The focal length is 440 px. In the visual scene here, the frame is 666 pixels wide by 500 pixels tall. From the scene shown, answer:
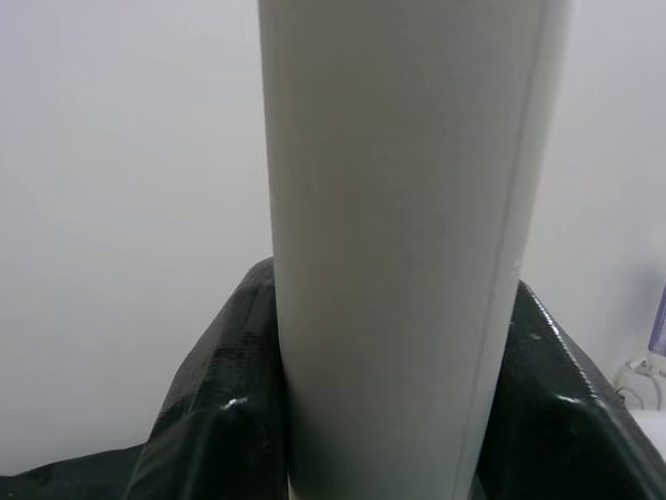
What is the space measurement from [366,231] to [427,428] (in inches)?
1.14

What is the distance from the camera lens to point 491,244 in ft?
0.178

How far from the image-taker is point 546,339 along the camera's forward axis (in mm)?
62

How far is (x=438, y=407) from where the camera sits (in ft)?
0.192

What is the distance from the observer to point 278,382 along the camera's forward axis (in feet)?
0.202

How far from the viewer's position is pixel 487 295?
5.6 centimetres

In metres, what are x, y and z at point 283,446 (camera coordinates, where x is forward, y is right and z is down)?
(0.065, -0.007, 0.029)

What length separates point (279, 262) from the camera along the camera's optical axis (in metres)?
0.061

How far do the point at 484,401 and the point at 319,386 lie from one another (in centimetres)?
2.3

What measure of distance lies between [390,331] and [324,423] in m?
0.018

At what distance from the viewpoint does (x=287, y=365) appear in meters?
0.064

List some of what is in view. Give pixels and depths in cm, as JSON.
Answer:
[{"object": "leg", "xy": [400, 239], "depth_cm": 5.3}]

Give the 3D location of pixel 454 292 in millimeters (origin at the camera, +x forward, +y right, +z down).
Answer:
(54, 15, 5)

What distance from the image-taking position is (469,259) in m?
0.054
